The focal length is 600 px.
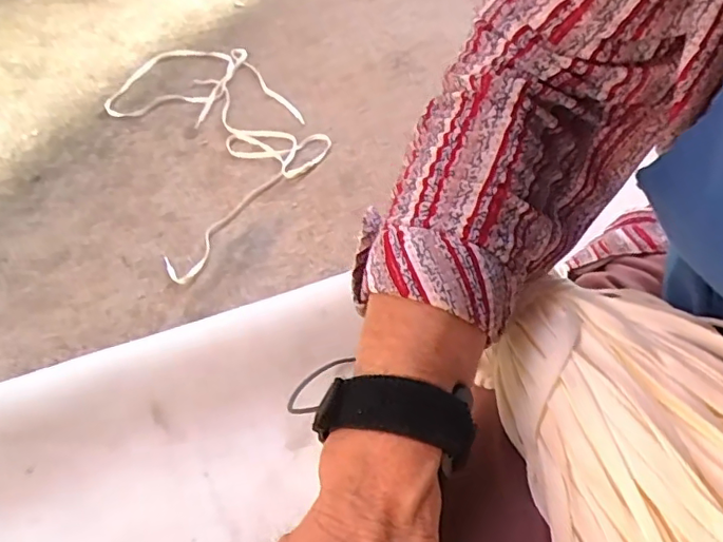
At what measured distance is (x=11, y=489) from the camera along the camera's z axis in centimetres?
67.4

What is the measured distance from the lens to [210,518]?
2.112 feet

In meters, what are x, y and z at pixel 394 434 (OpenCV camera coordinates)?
(0.012, 0.058, 0.212)

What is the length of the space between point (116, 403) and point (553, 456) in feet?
1.888

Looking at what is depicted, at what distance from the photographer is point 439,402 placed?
22.2 centimetres

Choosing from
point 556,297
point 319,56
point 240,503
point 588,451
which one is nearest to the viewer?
point 588,451

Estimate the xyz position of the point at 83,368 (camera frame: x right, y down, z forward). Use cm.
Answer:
(-33.5, 11.8, 72.9)

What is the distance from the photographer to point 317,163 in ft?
3.238

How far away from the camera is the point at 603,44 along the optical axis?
0.234 meters

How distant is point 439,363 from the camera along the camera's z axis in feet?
0.739

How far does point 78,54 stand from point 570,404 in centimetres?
142.2

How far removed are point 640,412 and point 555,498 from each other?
53 mm

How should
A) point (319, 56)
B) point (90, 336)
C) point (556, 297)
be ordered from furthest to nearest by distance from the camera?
point (319, 56), point (90, 336), point (556, 297)

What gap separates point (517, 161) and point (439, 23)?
1.108 metres

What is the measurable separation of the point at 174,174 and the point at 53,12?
0.848 meters

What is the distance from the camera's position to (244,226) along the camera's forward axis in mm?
929

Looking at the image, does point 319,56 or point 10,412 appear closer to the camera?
point 10,412

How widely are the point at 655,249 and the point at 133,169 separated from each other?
35.13 inches

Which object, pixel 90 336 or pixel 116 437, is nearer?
pixel 116 437

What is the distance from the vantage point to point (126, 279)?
0.887 m

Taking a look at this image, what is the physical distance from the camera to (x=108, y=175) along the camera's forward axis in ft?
3.381

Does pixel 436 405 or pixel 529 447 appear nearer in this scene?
pixel 436 405

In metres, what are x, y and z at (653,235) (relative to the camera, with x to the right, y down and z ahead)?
(0.186, -0.023, 0.384)
